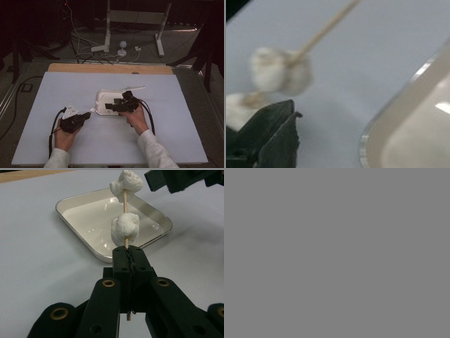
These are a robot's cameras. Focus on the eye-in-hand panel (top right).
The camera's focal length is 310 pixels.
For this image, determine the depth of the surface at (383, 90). 23.8 cm.
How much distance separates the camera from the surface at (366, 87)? 24.8 cm.
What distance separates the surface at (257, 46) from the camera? 37.0 cm.
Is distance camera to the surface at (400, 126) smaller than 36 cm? Yes.
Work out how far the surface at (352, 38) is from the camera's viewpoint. 29.5 cm.
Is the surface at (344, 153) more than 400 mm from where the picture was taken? No.
